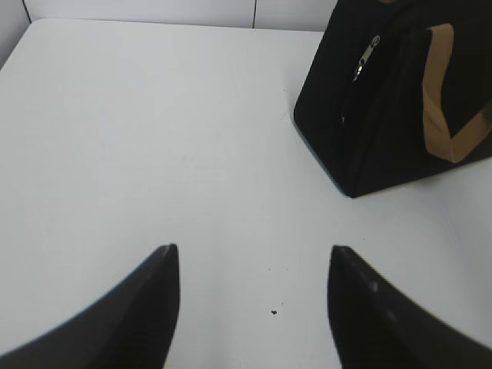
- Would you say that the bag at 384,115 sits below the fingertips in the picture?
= nope
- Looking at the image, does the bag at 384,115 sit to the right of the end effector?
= yep
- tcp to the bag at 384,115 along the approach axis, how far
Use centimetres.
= 25.5
